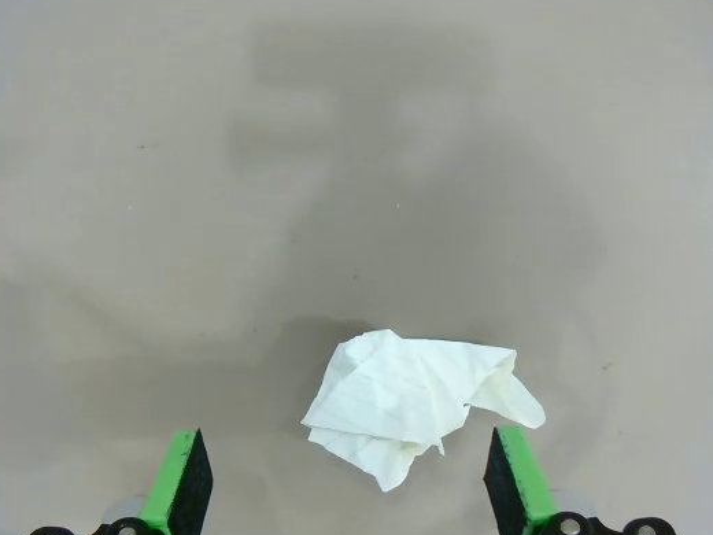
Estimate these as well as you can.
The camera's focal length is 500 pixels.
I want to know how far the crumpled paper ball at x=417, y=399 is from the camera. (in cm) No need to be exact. 15cm
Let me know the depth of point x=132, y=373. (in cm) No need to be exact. 18cm
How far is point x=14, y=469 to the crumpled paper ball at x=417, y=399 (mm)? 200mm
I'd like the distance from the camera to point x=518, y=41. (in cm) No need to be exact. 15cm
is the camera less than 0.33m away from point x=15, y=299 yes
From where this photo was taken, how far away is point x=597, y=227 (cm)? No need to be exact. 17cm
